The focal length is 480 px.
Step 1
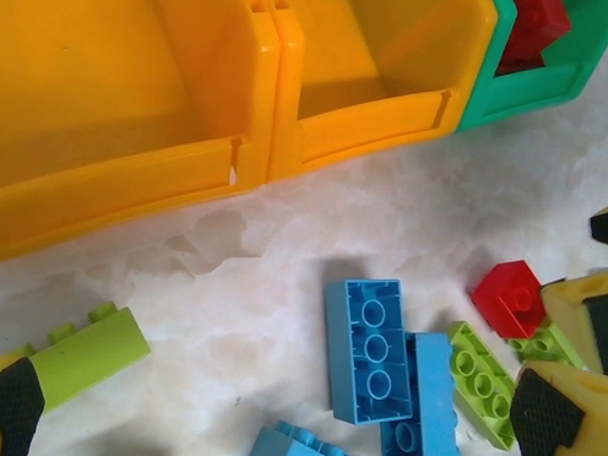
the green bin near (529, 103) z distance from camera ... 0.298 metres
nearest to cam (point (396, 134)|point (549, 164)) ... point (396, 134)
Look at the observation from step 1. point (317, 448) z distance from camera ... 0.211 metres
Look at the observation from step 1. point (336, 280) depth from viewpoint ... 0.253 metres
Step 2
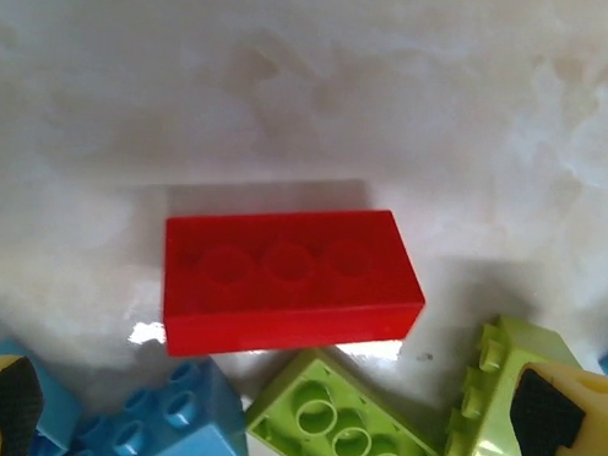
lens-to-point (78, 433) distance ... 0.139 metres
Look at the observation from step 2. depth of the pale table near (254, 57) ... 0.131 metres
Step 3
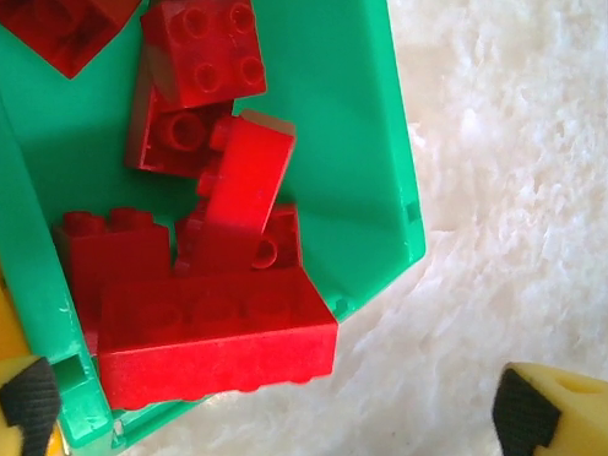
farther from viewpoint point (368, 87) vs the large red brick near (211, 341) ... point (368, 87)
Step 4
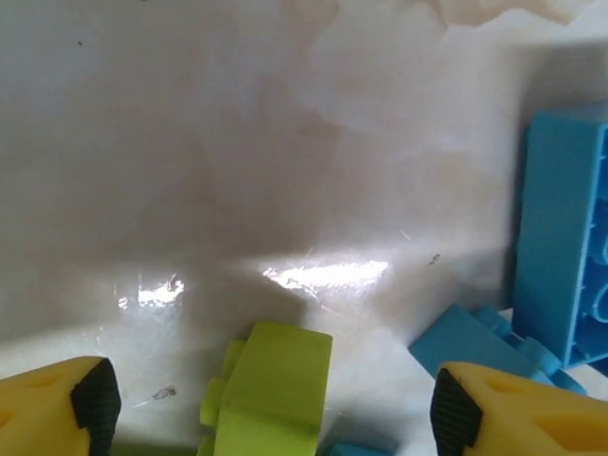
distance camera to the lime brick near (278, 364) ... 0.104 metres
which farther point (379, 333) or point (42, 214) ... point (379, 333)
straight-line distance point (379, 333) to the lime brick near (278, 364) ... 0.040 metres
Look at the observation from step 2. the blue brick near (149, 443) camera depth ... 0.126 metres
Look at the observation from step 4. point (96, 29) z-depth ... 0.085 metres
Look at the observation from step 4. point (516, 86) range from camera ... 0.122 metres
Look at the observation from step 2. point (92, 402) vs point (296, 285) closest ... point (296, 285)
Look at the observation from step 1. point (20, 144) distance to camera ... 0.193 metres
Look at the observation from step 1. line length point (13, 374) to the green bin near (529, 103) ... 0.303 metres
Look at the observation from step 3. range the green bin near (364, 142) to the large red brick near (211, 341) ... 0.077 metres
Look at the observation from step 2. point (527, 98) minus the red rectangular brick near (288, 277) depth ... 0.030 metres
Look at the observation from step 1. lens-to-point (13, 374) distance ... 0.084 metres
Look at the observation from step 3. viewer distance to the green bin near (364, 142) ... 0.154 metres
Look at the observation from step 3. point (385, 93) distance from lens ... 0.148 metres
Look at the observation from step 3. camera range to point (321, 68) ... 0.156 metres
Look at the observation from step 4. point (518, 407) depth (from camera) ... 0.075 metres
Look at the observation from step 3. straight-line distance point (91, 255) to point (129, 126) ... 0.055 metres
